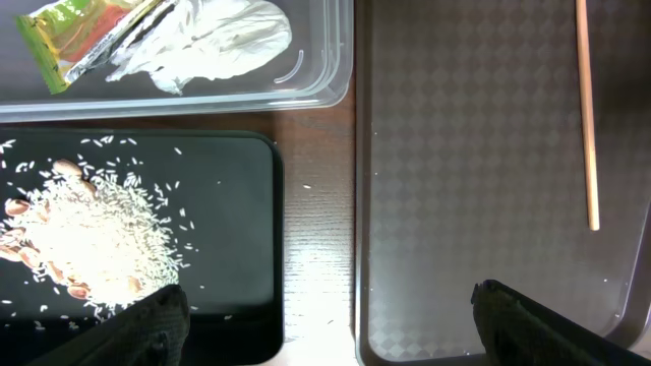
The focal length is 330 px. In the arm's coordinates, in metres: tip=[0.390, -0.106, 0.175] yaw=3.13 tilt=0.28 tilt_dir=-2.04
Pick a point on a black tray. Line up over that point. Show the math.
Black tray: pixel (227, 169)
Going straight down, the gripper lands at: (299, 179)
Error right in the image: about -0.056 m
Error up in the image: about 0.009 m
Image right, in the arm's axes = (cos(yaw), sin(yaw)) = (cos(3.13), sin(3.13)) = (-1.000, 0.012)
Image up, in the arm's axes = (-sin(yaw), cos(yaw)) = (-0.012, -1.000)
Move = error right * image right + error up * image up = -0.056 * (-1.000, 0.012) + 0.009 * (-0.012, -1.000) = (0.056, -0.010) m
Target = tip + move = (0.390, -0.106) + (0.056, -0.010) = (0.446, -0.116) m
Distance to move = sqrt(0.056^2 + (-0.010)^2) = 0.057 m
Lined up before moving (within 0.02 m)? 0.057 >= 0.02, so no
